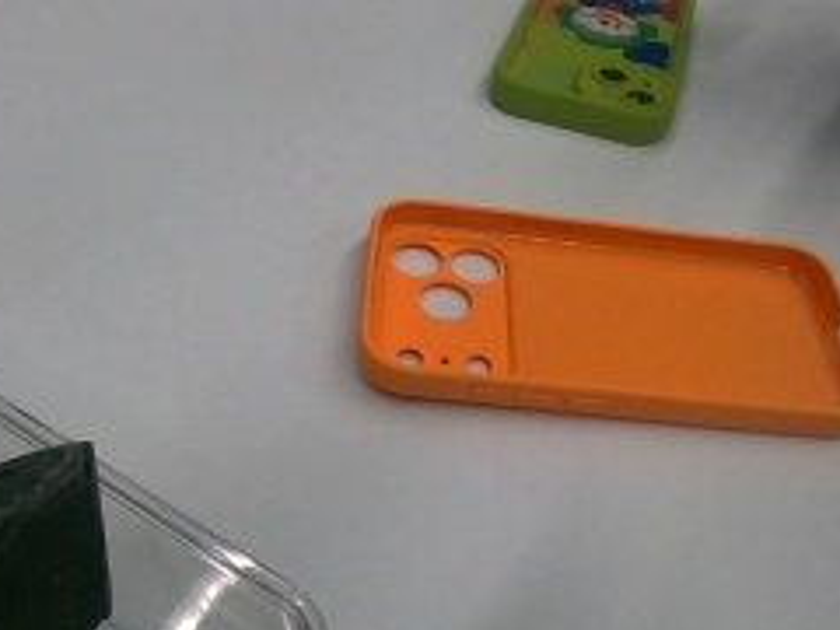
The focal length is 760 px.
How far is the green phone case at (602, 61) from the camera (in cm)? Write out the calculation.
Physical span ≈ 7.5 cm
Opposite edges: (504, 43), (679, 76)
Span in the image = sqrt((679 - 504)^2 + (76 - 43)^2) = 178 px
Depth = focal length * physical span / span in the image = 760 * 7.5 / 178 = 32.0 cm
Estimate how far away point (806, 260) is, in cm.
25.4
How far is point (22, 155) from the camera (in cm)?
26.9
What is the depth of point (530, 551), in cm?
18.6
